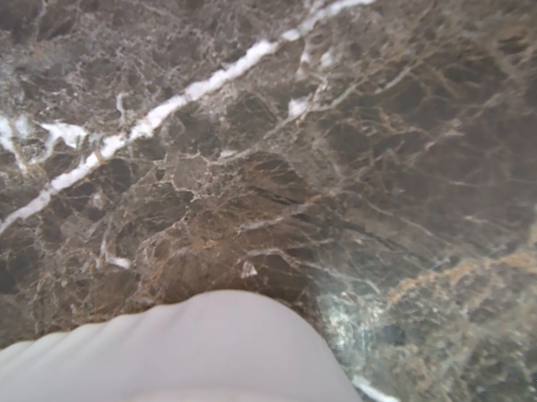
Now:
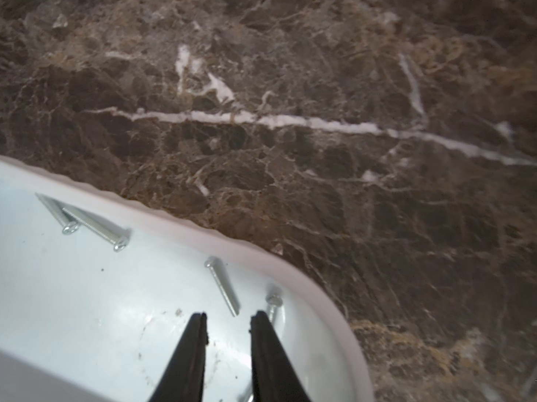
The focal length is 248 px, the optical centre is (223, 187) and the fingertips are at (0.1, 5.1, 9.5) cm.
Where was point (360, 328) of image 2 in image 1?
[402, 295]
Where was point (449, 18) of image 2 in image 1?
out of view
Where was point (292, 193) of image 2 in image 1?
[222, 192]
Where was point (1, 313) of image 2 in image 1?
out of view
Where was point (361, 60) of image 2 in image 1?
out of view
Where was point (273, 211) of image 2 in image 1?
[214, 230]
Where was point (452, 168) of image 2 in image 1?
[389, 24]
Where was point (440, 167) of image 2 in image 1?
[374, 34]
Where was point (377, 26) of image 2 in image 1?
out of view
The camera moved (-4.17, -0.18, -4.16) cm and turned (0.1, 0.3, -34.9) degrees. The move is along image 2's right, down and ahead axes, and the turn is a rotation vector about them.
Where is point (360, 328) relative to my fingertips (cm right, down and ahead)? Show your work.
Same point in image 1: (402, 295)
Lens distortion: small
Without the rotation = (402, 295) rotated by (-0.1, -0.3, 34.9) degrees = (307, 378)
Parallax in x = 307 - 360 = -53 px
Pixels from centre = 307 - 223 = 84 px
Depth = (focal length × move right - pixels from centre × move ahead) / parallax = (248 × (-4.17) - 84 × (-4.16)) / (-53) = (-1034.16 - (-349.44)) / (-53) = -684.72 / (-53) = 12.9 cm
Right of the camera ≈ 7.2 cm
Down from the camera ≈ 6.9 cm
Offset = (right, down, depth) - fingertips = (7.2, 6.9, 12.9) - (0.1, 5.1, 9.5) = (7.1, 1.8, 3.4) cm
Between the fingers? no
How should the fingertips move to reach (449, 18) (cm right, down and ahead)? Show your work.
Same point in image 1: out of view, so can't triangulate
Estimated depth ≈ 13.4 cm
Right of the camera ≈ 12.3 cm
Down from the camera ≈ -8.6 cm
Offset = (right, down, depth) - fingertips = (12.3, -8.6, 13.4) - (0.1, 5.1, 9.5) = (12.2, -13.7, 3.9) cm
Between the fingers? no
